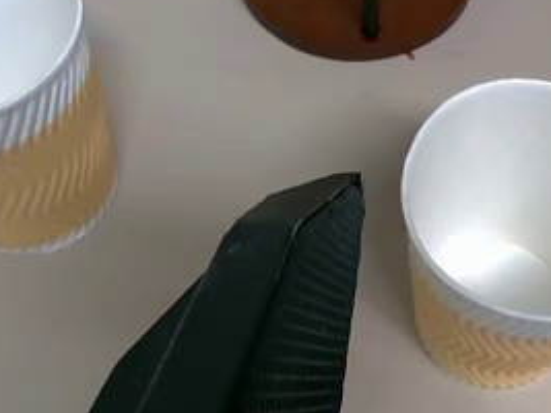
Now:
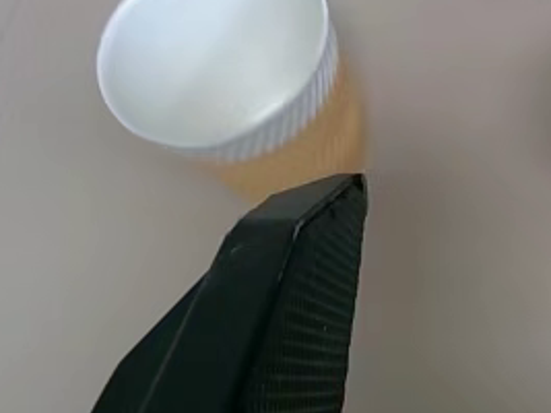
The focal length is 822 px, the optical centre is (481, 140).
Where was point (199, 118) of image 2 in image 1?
out of view
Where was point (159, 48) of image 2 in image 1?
out of view
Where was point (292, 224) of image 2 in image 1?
on the gripper
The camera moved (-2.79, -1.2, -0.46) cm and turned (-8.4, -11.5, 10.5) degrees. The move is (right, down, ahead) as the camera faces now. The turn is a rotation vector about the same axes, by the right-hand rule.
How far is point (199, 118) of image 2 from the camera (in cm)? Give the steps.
In image 1: out of view, so can't triangulate
Depth by eye ≈ 28.4 cm
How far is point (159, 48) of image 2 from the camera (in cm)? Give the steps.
In image 1: out of view, so can't triangulate
Depth by eye ≈ 27.0 cm
